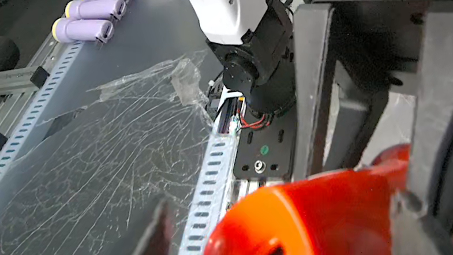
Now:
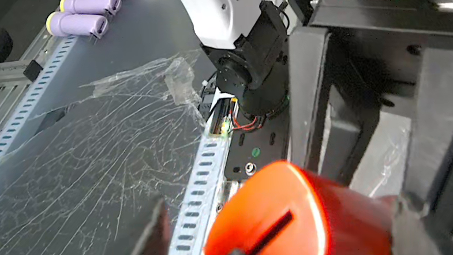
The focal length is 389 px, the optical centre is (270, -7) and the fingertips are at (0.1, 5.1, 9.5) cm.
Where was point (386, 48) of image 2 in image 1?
[390, 21]
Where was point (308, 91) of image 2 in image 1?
[313, 66]
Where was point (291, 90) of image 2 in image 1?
[300, 66]
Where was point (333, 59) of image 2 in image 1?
[337, 34]
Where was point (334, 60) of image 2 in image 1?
[339, 35]
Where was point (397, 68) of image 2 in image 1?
[402, 44]
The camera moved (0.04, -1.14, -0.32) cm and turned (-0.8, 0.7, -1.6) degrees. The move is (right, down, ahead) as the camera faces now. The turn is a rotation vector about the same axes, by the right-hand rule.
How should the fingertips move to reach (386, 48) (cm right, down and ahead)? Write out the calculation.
Match in image 1: (390, 21)
Lens distortion: small
Without the rotation = (390, 21) rotated by (0.8, -0.7, 1.6) degrees = (384, 19)
Disparity in y = 19 − 48 = -29 px
Pixels from centre = 19 − (-7) = 26 px
Depth = (focal length × move down − pixels from centre × move ahead) ÷ disparity = (389 × (-1.14) − 26 × (-0.32)) ÷ (-29) = (-443.46 − (-8.32)) ÷ (-29) = -435.14 ÷ (-29) = 15.0 cm
Right of the camera = (x − centre x) × depth ÷ focal length = (386 − 270) × 15.0 ÷ 389 = 4.5 cm
Down from the camera = (y − centre y) × depth ÷ focal length = (48 − (-7)) × 15.0 ÷ 389 = 2.1 cm
Offset = (right, down, depth) − fingertips = (4.5, 2.1, 15.0) − (0.1, 5.1, 9.5) = (4.4, -3.0, 5.5) cm
Between the fingers? no
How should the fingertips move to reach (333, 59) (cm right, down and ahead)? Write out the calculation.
Match in image 1: (337, 34)
Lens distortion: small
Without the rotation = (337, 34) rotated by (0.8, -0.7, 1.6) degrees = (331, 30)
Disparity in y = 30 − 59 = -29 px
Pixels from centre = 30 − (-7) = 37 px
Depth = (focal length × move down − pixels from centre × move ahead) ÷ disparity = (389 × (-1.14) − 37 × (-0.32)) ÷ (-29) = (-443.46 − (-11.84)) ÷ (-29) = -431.62 ÷ (-29) = 14.9 cm
Right of the camera ≈ 2.4 cm
Down from the camera ≈ 2.3 cm
Offset = (right, down, depth) − fingertips = (2.4, 2.3, 14.9) − (0.1, 5.1, 9.5) = (2.3, -2.8, 5.4) cm
Between the fingers? no
